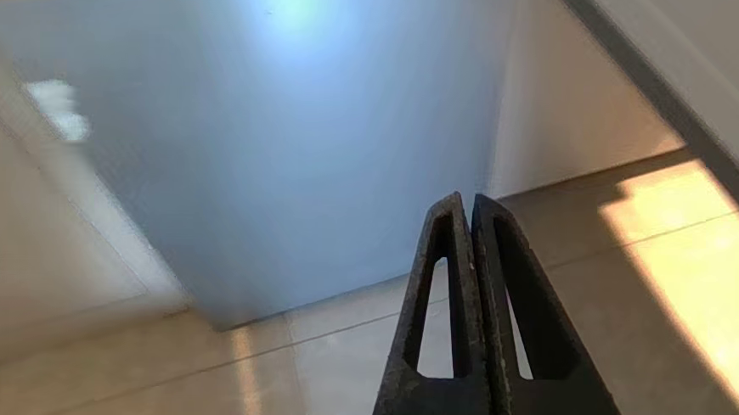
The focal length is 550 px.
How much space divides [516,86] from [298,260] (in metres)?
0.520

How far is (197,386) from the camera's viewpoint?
3.823 feet

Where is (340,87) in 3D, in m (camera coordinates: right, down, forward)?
(-0.039, -0.168, 0.800)

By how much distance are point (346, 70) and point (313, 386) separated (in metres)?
0.663

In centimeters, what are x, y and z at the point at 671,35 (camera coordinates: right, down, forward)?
(21.0, -12.0, 37.3)

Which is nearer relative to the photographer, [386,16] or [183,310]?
[386,16]

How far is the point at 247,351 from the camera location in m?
1.198

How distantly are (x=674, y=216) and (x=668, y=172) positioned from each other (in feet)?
0.452

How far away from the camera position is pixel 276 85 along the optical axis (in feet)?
2.527

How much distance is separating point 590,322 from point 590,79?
0.513 m

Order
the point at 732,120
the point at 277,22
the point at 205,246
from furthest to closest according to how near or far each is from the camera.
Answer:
the point at 205,246 > the point at 277,22 > the point at 732,120

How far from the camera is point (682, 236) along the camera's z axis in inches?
49.61

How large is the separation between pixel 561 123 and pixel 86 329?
1.080m

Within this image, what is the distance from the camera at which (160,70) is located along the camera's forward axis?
71.2 cm

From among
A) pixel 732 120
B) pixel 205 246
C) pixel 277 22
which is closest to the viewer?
pixel 732 120

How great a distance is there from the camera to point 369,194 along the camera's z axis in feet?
3.272

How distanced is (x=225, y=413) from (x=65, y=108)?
673 mm

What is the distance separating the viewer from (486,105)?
0.904 metres

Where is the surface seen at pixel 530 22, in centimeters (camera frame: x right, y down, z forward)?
(24.2, -27.8, 82.8)

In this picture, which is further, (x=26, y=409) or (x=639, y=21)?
(x=26, y=409)

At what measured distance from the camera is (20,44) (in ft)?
2.131

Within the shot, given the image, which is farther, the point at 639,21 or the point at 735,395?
the point at 735,395

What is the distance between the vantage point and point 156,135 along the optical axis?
2.579ft
